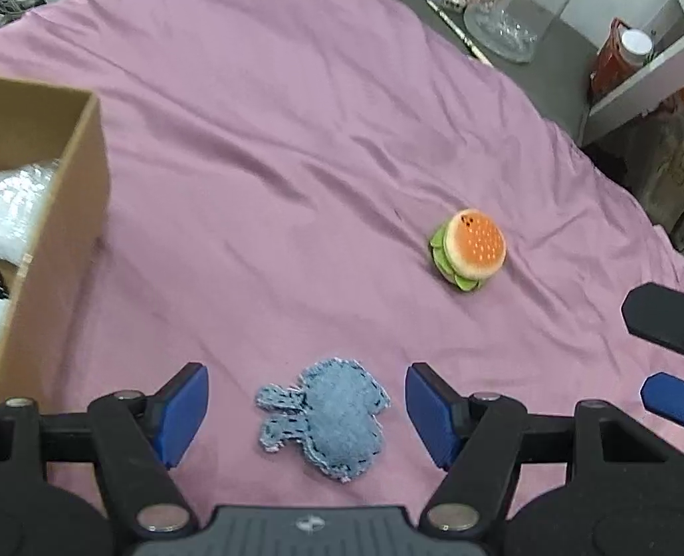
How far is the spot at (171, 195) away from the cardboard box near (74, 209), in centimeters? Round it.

Approx. 10 cm

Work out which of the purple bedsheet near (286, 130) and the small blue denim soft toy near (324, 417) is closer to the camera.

The small blue denim soft toy

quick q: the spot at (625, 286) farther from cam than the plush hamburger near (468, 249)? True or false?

True

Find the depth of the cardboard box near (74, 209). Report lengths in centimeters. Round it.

Approx. 20 cm

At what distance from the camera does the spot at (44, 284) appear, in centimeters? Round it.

Approx. 17 cm

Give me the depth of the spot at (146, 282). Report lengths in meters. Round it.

Approx. 0.27 m

